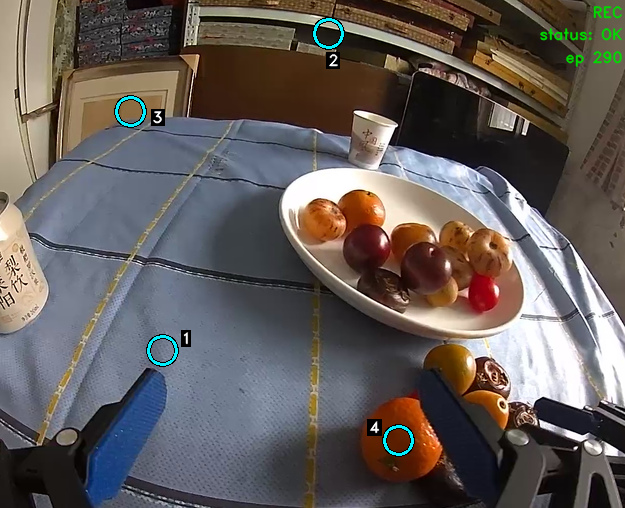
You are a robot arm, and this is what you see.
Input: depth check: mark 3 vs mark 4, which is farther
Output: Mark 3.
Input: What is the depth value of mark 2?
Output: 112.3 cm.
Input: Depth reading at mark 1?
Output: 17.6 cm.
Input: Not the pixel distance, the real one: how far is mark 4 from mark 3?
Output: 139.0 cm.
